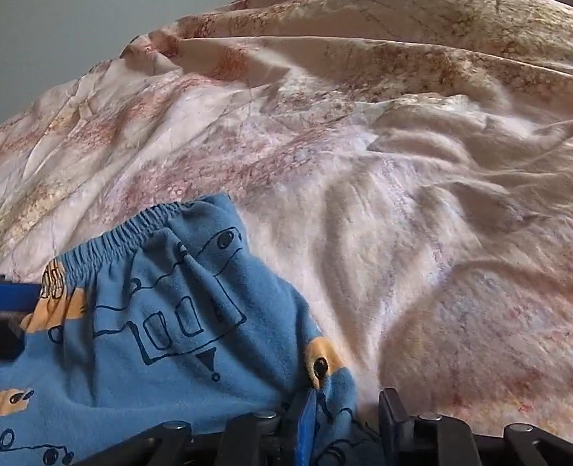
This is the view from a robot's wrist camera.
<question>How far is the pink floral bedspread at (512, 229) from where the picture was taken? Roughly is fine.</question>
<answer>I'd estimate 18 cm.</answer>
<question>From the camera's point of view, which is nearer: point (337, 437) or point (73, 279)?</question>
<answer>Point (337, 437) is closer.</answer>
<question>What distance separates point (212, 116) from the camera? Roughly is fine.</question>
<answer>37 cm, roughly.</answer>
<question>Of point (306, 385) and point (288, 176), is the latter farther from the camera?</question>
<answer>Yes</answer>
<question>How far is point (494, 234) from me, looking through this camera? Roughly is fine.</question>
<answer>It's roughly 18 cm from the lens.</answer>
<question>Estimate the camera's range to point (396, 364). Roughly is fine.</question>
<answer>Roughly 15 cm.</answer>
